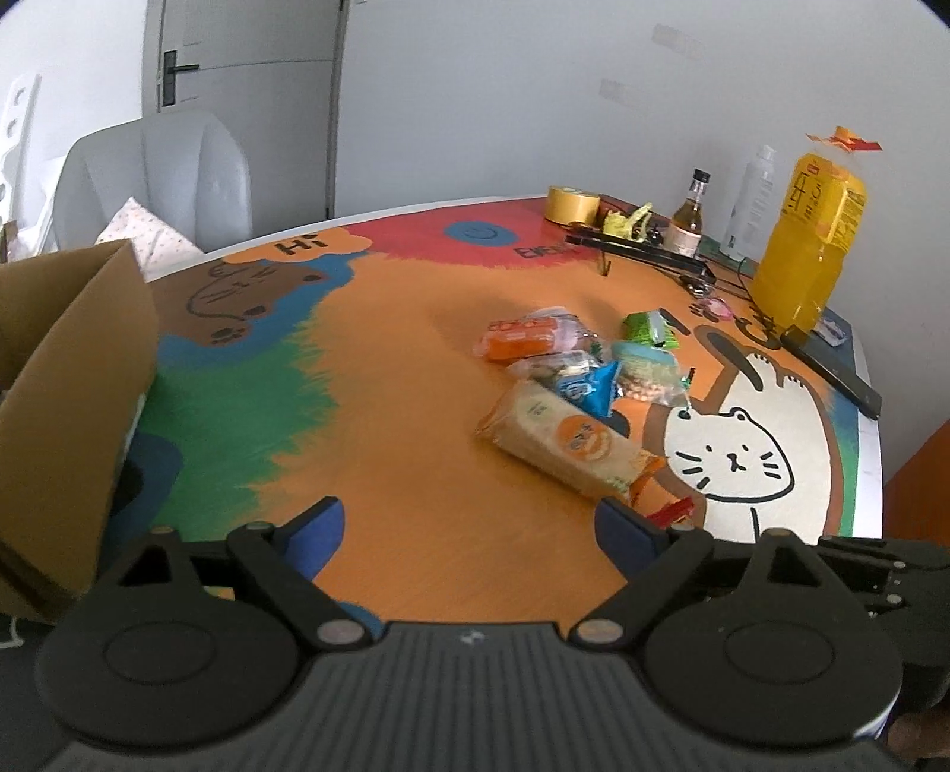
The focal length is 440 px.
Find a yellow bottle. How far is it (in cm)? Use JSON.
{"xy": [823, 207], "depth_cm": 37.2}
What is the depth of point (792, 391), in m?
0.358
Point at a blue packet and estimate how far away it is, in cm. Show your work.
Position in the image: (592, 389)
Edges: (556, 381), (614, 391)
Size in the image = sqrt((614 - 556)**2 + (391 - 381)**2) = 59 px
Physical size ~ 3.6 cm
Depth = focal length * physical size / size in the image = 440 * 3.6 / 59 = 26.8 cm
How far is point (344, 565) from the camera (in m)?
0.182
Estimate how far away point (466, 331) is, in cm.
34.4
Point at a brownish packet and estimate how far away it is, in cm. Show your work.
Position in the image: (539, 427)
Edges: (497, 403), (643, 486)
Size in the image = sqrt((643 - 497)**2 + (486 - 403)**2) = 168 px
Physical size ~ 9.2 cm
Depth = focal length * physical size / size in the image = 440 * 9.2 / 168 = 24.1 cm
